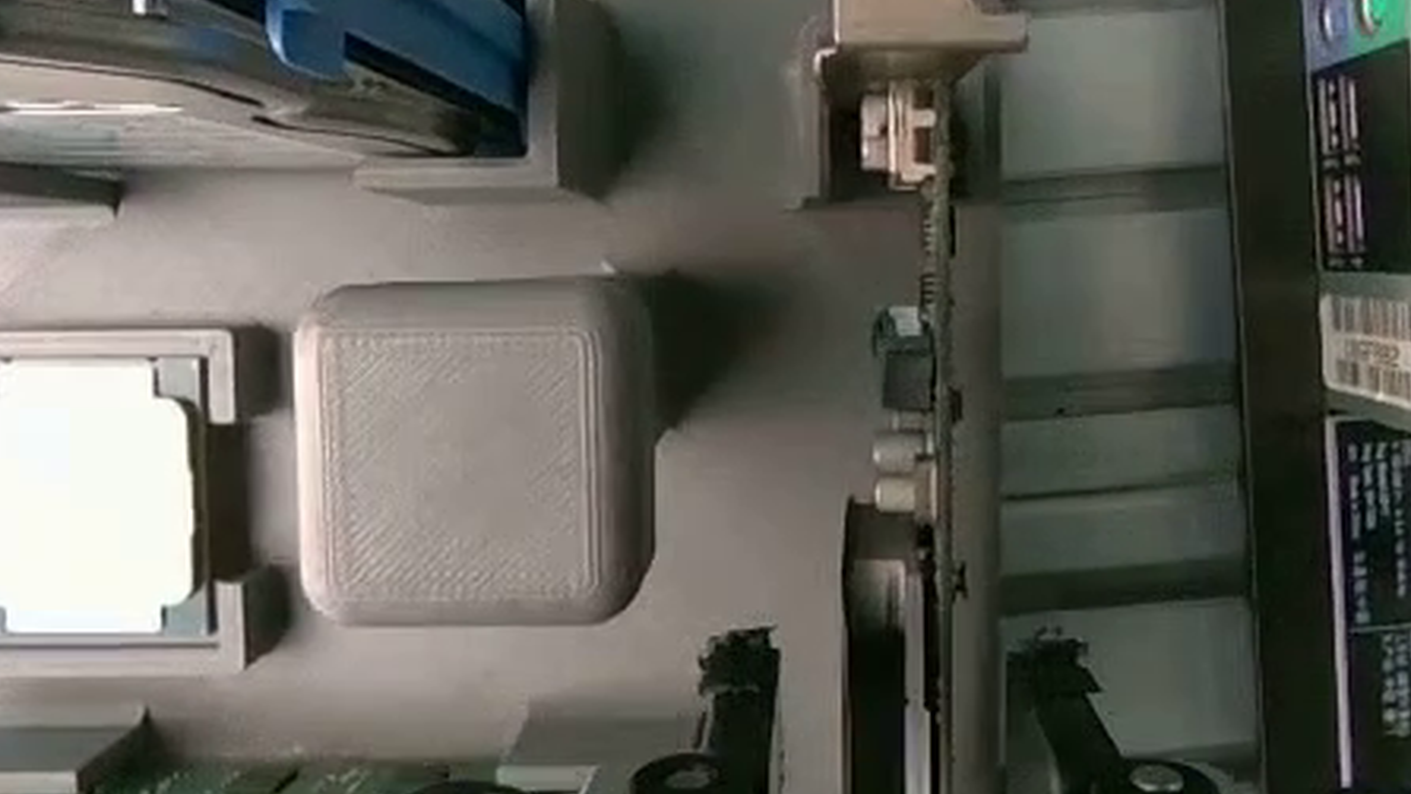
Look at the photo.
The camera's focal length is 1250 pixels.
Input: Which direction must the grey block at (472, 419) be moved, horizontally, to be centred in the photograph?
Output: Right.
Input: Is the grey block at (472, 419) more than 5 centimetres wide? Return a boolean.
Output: False
